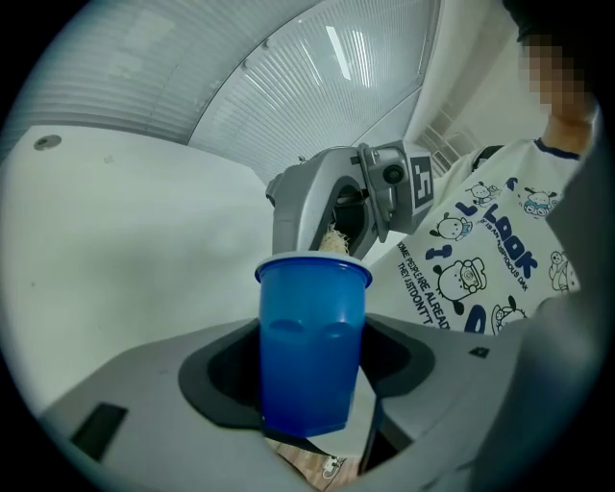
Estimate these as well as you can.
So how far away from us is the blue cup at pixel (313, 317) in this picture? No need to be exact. Roughly 0.07 m
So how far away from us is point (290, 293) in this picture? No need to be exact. Roughly 0.08 m
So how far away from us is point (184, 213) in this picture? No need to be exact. Roughly 0.22 m
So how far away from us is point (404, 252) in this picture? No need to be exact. Roughly 0.17 m
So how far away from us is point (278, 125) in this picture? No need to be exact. Roughly 0.56 m
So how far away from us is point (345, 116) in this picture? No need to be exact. Roughly 0.75 m
